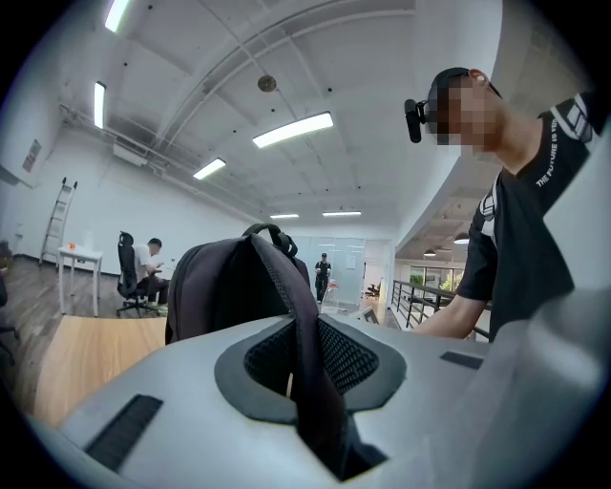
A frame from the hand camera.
**Question:** Please compare point [274, 143] and point [284, 201] and say which is nearer to the camera. Reply in plain English.
**Answer:** Going with point [274, 143].

**Question:** Between point [389, 249] and point [248, 116], which is nearer the lens? Reply in plain English.
**Answer:** Point [248, 116] is closer.

**Question:** Depth to point [185, 274], please. Reply in plain English.
**Answer:** The depth is 0.6 feet.

